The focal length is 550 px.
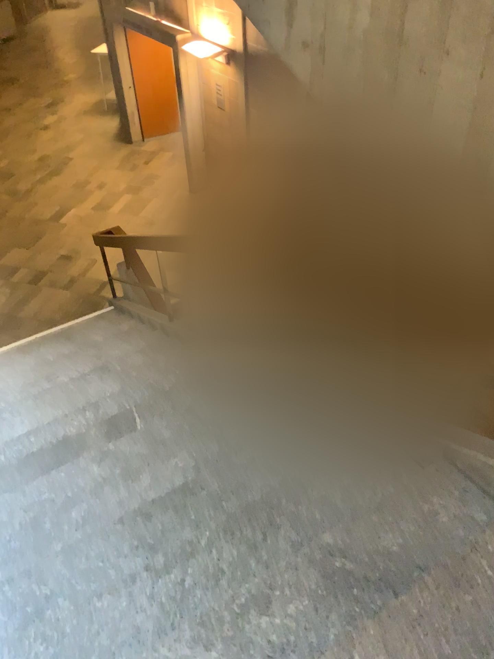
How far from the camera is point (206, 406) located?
10.1 ft

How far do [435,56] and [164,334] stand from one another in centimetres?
330

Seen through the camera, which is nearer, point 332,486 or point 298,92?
point 332,486

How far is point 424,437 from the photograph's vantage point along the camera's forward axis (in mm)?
2076

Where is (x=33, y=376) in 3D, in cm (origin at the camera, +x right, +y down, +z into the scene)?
(-176, 44, 453)

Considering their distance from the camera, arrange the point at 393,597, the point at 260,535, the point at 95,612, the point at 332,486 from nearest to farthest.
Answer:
the point at 393,597 < the point at 95,612 < the point at 260,535 < the point at 332,486

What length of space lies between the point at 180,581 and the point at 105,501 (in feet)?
2.34

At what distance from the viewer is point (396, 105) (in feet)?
6.00

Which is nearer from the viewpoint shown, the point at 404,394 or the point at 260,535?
the point at 260,535

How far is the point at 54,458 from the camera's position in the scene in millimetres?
2965

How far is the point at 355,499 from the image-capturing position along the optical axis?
1998 millimetres

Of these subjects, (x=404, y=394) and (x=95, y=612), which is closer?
(x=95, y=612)

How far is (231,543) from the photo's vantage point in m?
1.95

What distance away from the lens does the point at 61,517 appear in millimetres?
2391

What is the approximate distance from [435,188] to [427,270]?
30cm

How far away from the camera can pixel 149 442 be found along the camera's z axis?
283 centimetres

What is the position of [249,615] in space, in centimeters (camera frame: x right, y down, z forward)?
(1, 86, 161)

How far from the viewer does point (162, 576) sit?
1.86 m

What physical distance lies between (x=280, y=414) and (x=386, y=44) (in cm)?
172

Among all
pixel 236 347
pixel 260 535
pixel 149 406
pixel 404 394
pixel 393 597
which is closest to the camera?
pixel 393 597

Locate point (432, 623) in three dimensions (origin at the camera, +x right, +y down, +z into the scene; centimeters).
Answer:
(48, 77, 141)

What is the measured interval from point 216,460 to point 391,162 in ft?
4.85

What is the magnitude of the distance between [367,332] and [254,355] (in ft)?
4.24
